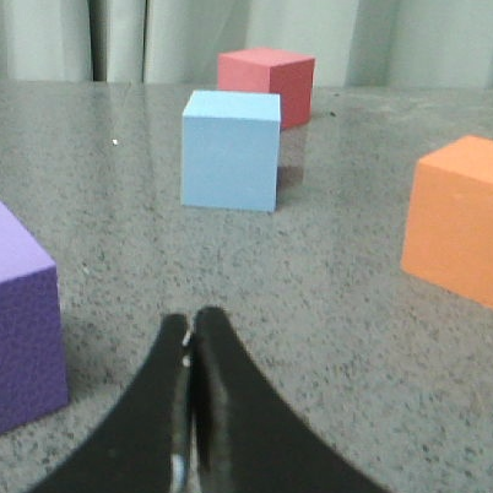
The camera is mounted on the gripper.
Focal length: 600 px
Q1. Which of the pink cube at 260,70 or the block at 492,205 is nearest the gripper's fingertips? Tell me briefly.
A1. The block, it's closer.

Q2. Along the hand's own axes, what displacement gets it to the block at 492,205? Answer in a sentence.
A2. You'd move 13.3 cm to the right, 3.2 cm down and 16.0 cm forward.

